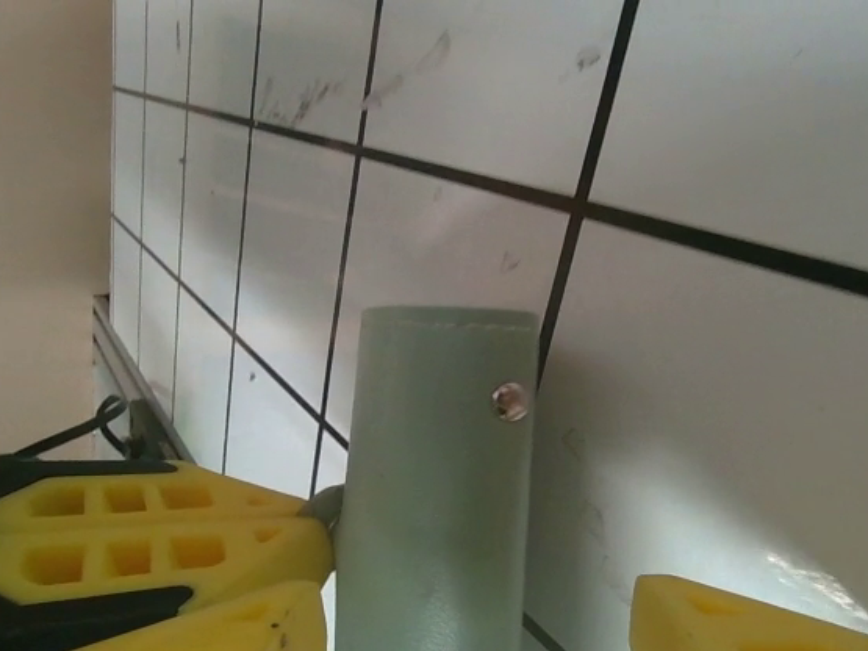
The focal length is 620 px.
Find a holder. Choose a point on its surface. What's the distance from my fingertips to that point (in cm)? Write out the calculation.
Where the fingertips would meet: pixel (477, 610), depth ≈ 9.3 cm
Holder: pixel (434, 532), depth ≈ 11.3 cm
Forward = object depth - fingertip depth = 11.3 - 9.3 = 2.0 cm
Right of the fingertips ≈ -0.8 cm
Down from the fingertips ≈ -0.7 cm
Distance = √(forward² + right² + down²) = √(2.0² + (-0.8)² + (-0.7)²) = 2.3 cm
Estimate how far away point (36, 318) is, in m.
0.58
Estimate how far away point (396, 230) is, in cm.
19.0
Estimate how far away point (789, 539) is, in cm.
10.4
